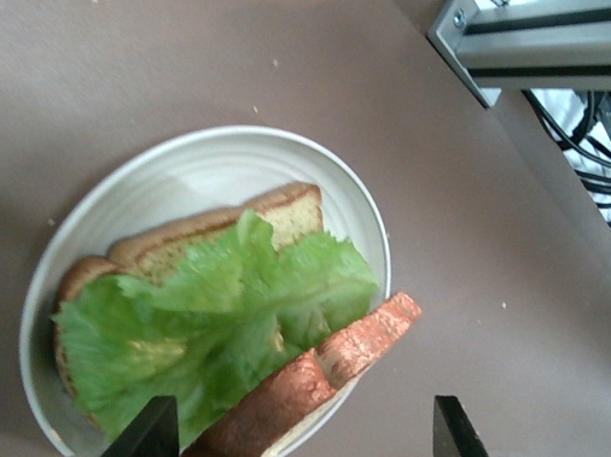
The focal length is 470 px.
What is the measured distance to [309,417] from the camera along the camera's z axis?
17.5 centimetres

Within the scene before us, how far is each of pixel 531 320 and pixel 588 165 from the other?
0.548ft

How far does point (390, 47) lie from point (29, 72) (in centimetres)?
19.5

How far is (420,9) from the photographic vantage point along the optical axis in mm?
294

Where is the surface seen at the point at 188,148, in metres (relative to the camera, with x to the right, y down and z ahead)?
(-0.053, -0.037, 0.219)

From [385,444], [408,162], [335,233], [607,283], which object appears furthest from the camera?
[607,283]

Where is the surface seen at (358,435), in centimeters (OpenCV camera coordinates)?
(4.1, 16.2, 36.0)

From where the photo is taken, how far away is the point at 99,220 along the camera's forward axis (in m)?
0.212

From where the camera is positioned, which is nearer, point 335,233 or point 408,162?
point 335,233

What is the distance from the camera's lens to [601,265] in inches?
20.71

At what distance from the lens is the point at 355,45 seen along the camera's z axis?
27.4 centimetres

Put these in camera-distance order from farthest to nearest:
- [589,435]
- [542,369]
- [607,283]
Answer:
[589,435]
[607,283]
[542,369]

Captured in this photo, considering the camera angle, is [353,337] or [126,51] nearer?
[353,337]

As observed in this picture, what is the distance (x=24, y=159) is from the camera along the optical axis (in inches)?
7.97

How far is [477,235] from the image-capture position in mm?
381

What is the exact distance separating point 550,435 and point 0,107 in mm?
639

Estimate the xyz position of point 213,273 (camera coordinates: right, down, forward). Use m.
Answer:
(-0.040, 0.020, 0.209)

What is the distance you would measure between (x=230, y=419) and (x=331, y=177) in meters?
0.149

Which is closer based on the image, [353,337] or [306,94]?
[353,337]

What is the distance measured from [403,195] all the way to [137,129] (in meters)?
0.181

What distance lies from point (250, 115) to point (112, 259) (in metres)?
0.100

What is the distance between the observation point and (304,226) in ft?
0.863

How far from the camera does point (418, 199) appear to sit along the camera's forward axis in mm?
334
